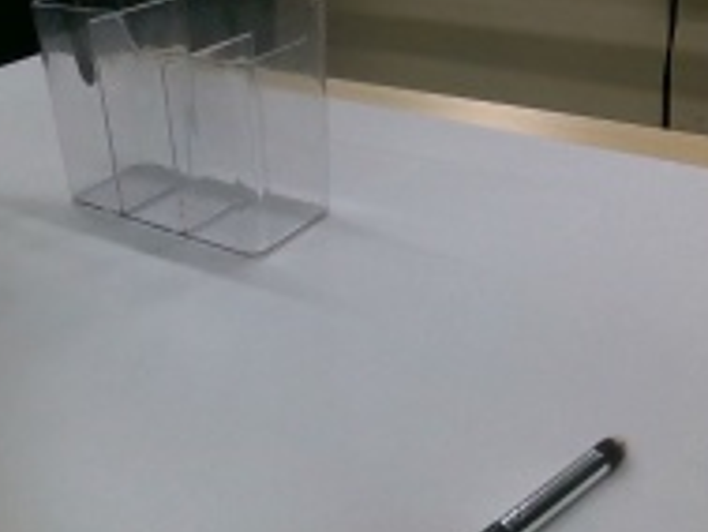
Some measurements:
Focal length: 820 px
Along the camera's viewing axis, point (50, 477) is 23.1 cm out.
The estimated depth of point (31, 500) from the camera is 22.3 cm.
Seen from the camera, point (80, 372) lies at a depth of 27.7 cm.
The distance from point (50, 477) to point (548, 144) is 32.4 cm.
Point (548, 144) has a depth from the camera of 45.7 cm.
